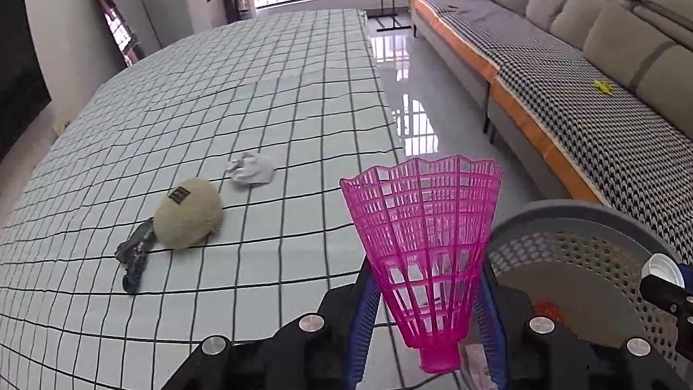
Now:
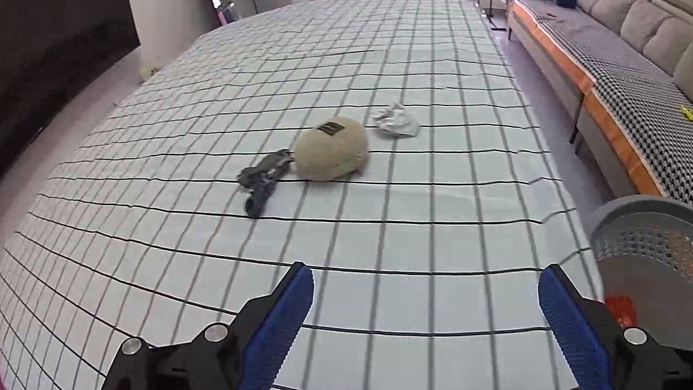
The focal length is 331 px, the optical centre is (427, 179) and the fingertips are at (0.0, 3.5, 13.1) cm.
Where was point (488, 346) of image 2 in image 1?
out of view
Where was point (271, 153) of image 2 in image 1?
[143, 222]
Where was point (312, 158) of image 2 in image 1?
[166, 230]
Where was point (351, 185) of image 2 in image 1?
[208, 250]
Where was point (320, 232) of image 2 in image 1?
[184, 304]
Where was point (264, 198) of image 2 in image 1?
[138, 273]
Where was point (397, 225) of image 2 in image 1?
[248, 289]
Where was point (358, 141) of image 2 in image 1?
[207, 204]
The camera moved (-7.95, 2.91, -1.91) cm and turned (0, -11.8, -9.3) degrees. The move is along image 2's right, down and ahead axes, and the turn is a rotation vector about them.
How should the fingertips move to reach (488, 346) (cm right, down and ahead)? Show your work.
Match in image 1: out of view, so can't triangulate
Depth by eye ≈ 18.7 cm
Right of the camera ≈ 3.9 cm
Down from the camera ≈ 10.5 cm
Offset = (right, down, depth) - fingertips = (3.9, 10.5, 18.7) - (0.0, 3.5, 13.1) = (3.9, 7.0, 5.6) cm
Would the fingertips close on that exact spot? no
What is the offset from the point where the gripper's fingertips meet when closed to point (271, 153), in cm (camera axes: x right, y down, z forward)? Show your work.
Match in image 1: (143, 222)
Lens distortion: too large to triangulate
Depth by eye ≈ 32.6 cm
Right of the camera ≈ -16.7 cm
Down from the camera ≈ -2.8 cm
Offset = (right, down, depth) - fingertips = (-16.7, -2.8, 32.6) - (0.0, 3.5, 13.1) = (-16.7, -6.3, 19.5) cm
Would the fingertips close on that exact spot? no
